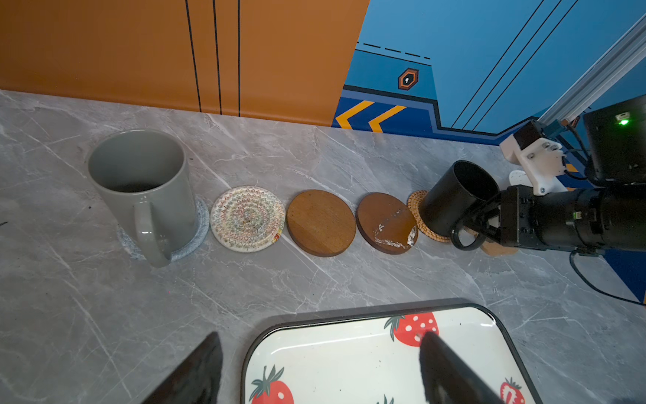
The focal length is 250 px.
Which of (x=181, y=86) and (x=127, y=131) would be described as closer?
(x=127, y=131)

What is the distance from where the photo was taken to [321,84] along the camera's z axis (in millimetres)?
502

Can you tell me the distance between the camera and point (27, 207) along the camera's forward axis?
29.9cm

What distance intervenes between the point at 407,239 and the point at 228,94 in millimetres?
414

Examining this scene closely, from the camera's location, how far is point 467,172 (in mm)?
420

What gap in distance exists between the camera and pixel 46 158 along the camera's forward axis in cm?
34.2

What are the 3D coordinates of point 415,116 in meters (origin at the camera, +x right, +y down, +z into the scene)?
(0.224, -0.192, 0.606)

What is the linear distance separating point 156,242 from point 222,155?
22.9 centimetres

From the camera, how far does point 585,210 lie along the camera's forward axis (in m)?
0.246

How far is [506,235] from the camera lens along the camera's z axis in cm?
29.5

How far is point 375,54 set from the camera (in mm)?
476

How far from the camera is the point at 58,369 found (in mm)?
228

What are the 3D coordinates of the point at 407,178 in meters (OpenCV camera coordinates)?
(0.175, -0.046, 0.516)

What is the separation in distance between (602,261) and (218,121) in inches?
32.41

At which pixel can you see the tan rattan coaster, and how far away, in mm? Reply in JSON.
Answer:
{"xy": [419, 209], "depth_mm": 456}

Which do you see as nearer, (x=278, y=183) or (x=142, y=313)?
(x=142, y=313)

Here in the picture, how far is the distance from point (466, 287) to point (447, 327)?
82 mm

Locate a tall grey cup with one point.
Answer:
(144, 187)

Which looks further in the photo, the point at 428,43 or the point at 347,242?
the point at 428,43
